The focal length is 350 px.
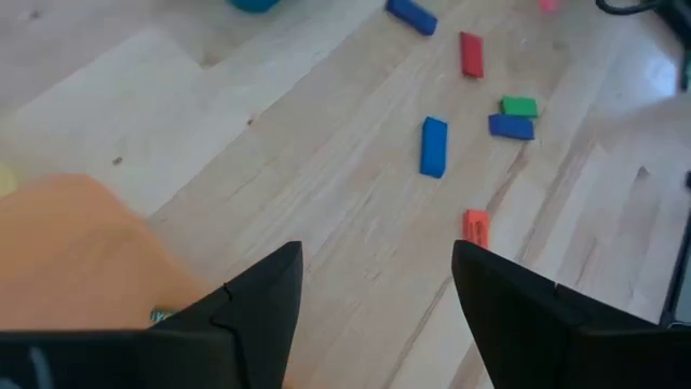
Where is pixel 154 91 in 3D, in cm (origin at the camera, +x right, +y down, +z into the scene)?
(-12.7, -7.0, 22.7)

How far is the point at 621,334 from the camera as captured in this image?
0.050 meters

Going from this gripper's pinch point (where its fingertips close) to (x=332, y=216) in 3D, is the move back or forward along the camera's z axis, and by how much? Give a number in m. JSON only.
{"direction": "forward", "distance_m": 0.143}

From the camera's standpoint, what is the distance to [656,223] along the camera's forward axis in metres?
0.390

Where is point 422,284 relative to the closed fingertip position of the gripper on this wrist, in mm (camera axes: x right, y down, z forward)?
(47, 48, 158)

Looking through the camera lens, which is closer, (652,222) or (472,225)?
(472,225)

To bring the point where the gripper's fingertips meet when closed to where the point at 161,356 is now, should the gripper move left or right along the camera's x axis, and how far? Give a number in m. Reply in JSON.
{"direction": "left", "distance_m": 0.031}

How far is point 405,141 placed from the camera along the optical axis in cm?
29.0

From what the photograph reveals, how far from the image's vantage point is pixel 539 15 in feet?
1.288

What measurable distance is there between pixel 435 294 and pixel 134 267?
8.13 inches

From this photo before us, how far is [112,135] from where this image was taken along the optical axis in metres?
0.213

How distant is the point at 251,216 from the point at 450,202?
0.163 m

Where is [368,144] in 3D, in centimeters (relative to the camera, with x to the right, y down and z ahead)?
(1.6, -4.2, 27.7)

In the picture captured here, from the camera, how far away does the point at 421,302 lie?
0.866ft

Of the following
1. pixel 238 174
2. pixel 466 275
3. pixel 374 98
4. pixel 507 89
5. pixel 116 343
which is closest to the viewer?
pixel 116 343

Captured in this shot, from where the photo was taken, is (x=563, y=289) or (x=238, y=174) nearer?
(x=563, y=289)

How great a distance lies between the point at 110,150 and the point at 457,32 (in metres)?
0.312

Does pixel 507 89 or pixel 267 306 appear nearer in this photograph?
pixel 267 306

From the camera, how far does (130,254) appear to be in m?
0.203

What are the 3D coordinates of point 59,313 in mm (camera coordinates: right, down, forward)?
(-154, 62, 185)

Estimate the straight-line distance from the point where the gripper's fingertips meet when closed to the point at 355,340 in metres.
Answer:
0.152

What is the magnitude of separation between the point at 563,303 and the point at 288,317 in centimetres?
6.1

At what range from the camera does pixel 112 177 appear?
20.8 centimetres

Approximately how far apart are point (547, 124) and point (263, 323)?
14.89 inches

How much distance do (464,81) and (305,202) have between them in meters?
0.198

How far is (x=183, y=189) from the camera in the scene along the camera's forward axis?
221mm

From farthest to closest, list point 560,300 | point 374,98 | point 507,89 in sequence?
point 507,89 > point 374,98 > point 560,300
